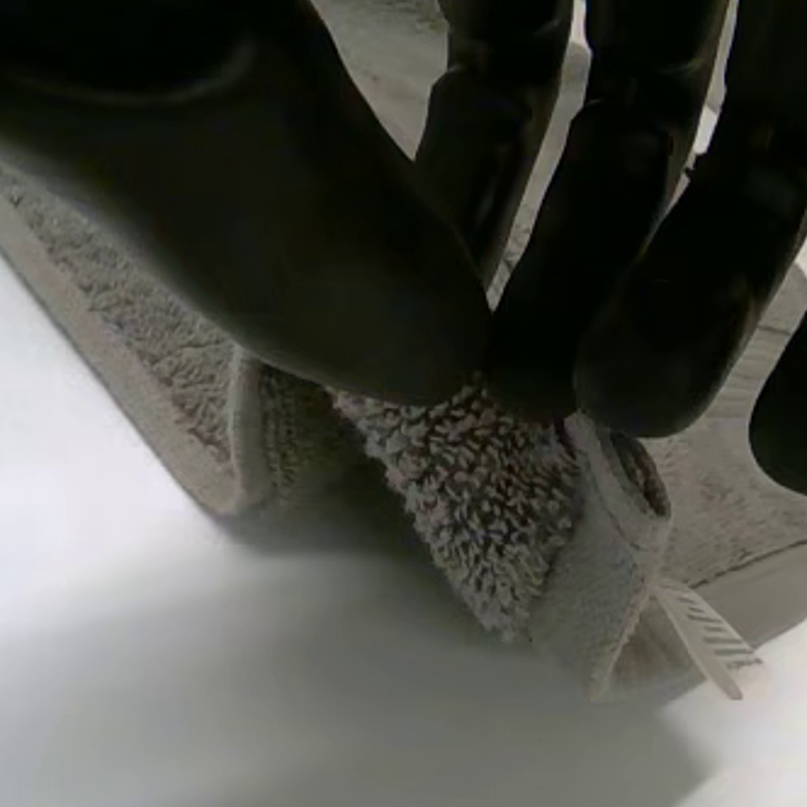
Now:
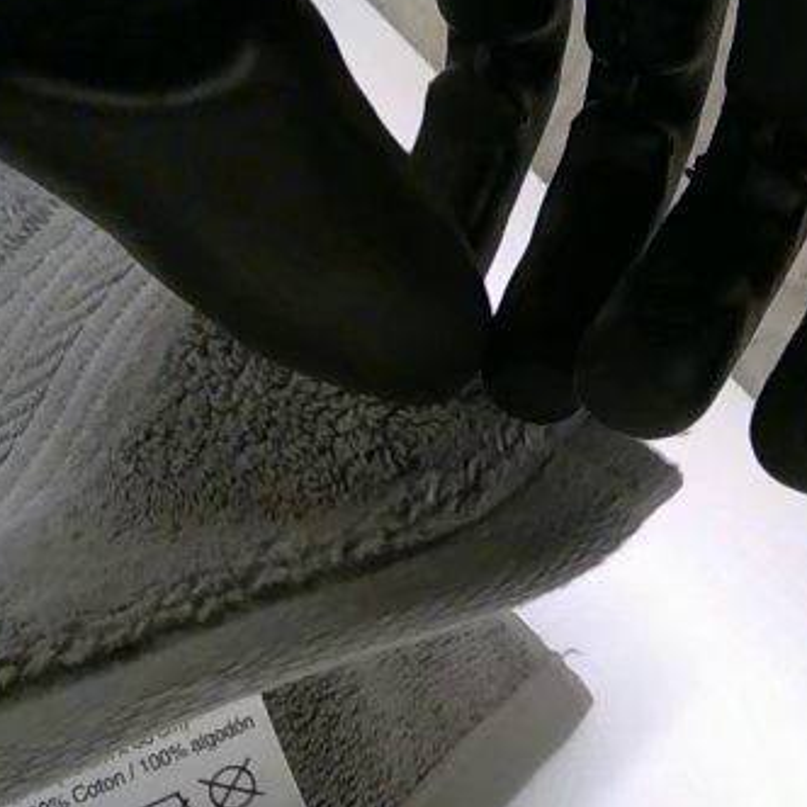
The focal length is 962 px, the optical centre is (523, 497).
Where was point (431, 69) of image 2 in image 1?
hidden
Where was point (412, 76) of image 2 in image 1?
hidden
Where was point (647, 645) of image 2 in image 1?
out of view
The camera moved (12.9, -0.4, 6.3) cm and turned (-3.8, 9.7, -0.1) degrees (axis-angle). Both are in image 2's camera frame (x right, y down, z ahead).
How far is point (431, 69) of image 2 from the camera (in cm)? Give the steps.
Match in image 1: hidden, so can't triangulate
Estimated depth ≈ 67.7 cm
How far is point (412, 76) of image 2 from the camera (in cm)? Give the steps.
Match in image 1: hidden, so can't triangulate
Estimated depth ≈ 64.4 cm
